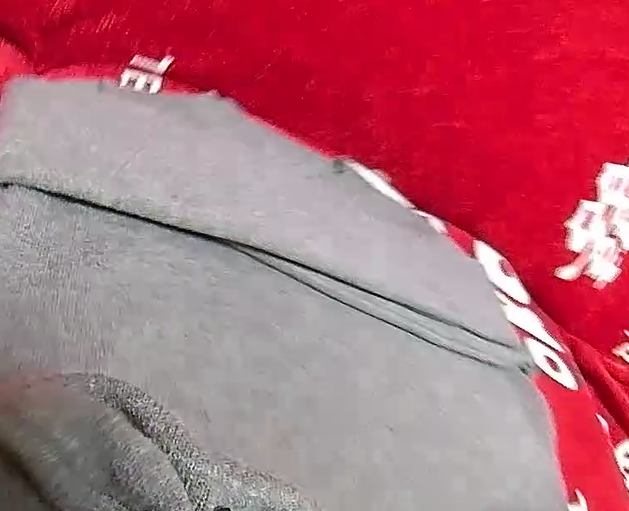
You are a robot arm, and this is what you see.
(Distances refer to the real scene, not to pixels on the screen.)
How far does the spot at pixel (x=423, y=379) sit from the spot at pixel (x=384, y=68)? No need to be exact.
~303 mm

Estimate the distance that separates the spot at pixel (x=7, y=8) and the spot at pixel (x=527, y=19). No need to be exact.
Approximately 492 mm.

Is the separation between the spot at pixel (x=423, y=379) and the camera under 130 mm? (yes/no)
no

The spot at pixel (x=384, y=68) vs the spot at pixel (x=7, y=8): is the first one farther from the camera? (yes/no)
yes

